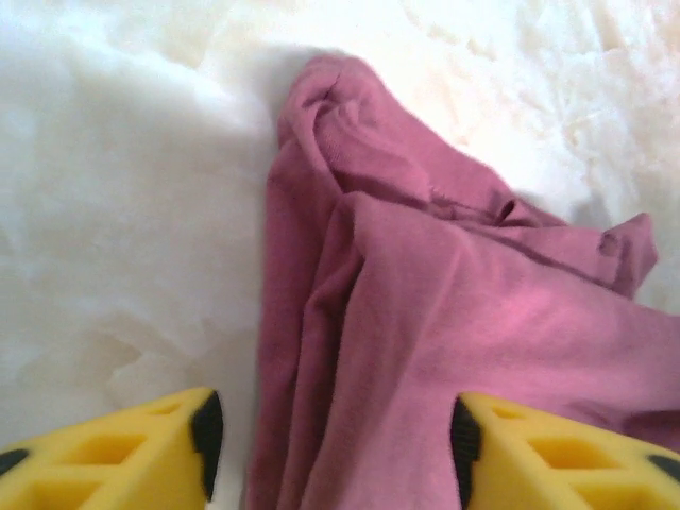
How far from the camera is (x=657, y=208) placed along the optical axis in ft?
0.870

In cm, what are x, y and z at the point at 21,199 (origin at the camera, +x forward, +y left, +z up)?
(9.2, 6.9, 1.3)

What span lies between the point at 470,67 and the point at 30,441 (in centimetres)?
19.0

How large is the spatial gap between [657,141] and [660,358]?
19.6cm

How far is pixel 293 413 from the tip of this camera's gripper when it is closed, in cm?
2.3

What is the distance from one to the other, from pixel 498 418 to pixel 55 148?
0.112 meters

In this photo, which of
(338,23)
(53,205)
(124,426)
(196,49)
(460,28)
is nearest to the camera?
(124,426)

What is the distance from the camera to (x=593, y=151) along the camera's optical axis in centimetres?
22.7

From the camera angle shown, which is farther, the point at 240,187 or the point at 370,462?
the point at 240,187

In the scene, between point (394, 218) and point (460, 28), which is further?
point (460, 28)

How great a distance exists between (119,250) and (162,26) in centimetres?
6.1

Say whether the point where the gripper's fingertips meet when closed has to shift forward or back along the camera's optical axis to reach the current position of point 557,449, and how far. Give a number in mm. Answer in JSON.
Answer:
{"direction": "back", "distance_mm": 22}

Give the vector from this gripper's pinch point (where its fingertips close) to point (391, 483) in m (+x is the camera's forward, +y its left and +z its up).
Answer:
(0.006, -0.013, -0.020)

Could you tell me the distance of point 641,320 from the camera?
0.144 m

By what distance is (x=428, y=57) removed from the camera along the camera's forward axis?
6.46 inches

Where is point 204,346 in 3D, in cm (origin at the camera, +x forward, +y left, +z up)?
(11.1, 3.4, -2.3)

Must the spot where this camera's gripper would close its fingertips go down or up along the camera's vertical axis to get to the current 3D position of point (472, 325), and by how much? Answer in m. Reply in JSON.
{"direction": "up", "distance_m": 0.018}

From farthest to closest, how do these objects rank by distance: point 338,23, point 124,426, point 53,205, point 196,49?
point 338,23, point 196,49, point 53,205, point 124,426

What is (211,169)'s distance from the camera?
115mm

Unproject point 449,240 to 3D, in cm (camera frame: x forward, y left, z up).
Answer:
(10.1, -2.8, 0.4)

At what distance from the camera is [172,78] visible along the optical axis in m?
0.111

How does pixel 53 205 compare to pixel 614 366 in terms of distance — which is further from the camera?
pixel 614 366

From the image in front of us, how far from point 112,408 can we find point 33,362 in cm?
2.0

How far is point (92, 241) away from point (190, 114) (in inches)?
1.67

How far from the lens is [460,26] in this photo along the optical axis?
0.176 meters

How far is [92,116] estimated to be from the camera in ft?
0.331

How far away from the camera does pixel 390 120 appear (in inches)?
5.22
